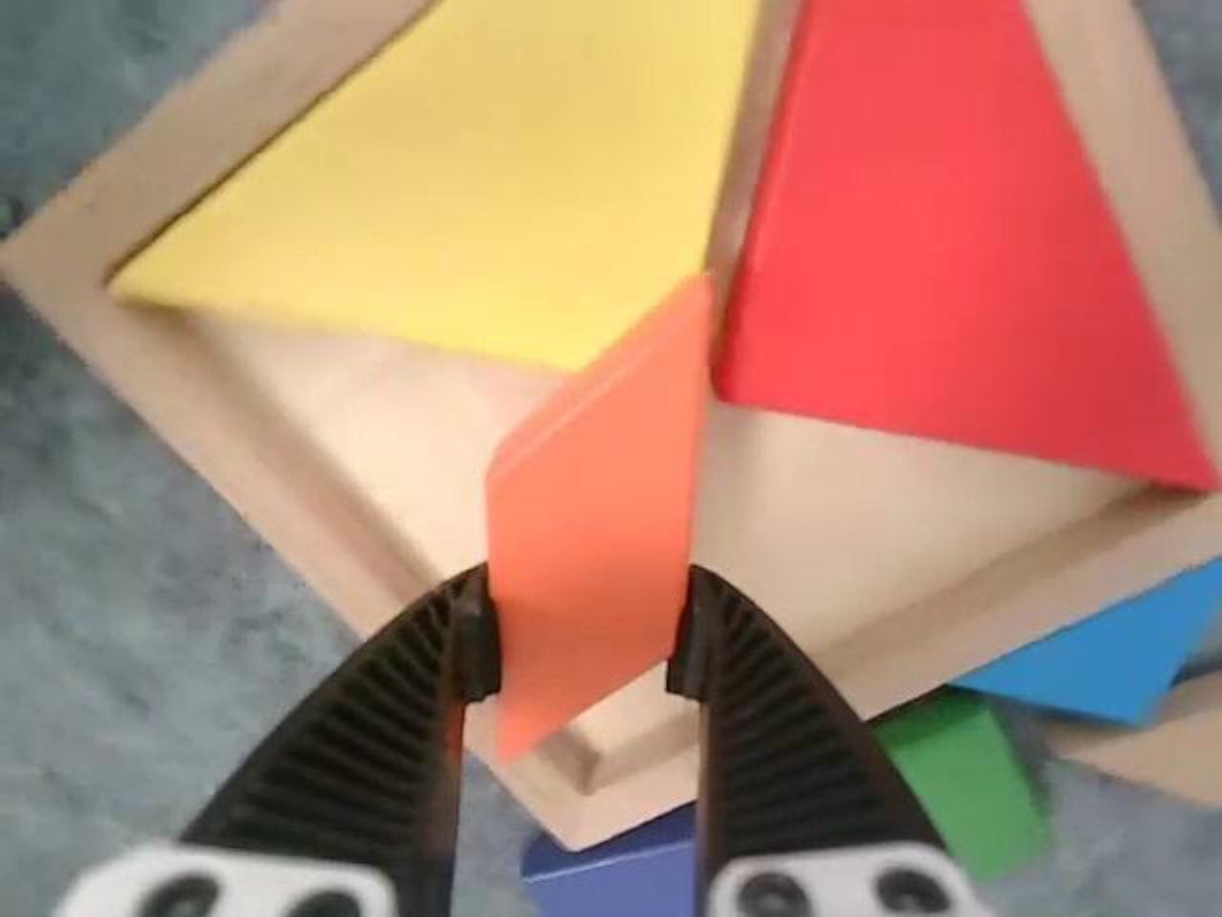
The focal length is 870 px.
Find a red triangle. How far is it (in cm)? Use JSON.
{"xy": [938, 249], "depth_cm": 10.1}
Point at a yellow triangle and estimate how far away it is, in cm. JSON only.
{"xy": [478, 170], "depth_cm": 9.8}
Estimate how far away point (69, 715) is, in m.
0.14
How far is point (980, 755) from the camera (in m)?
0.14
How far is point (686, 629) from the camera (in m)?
0.11
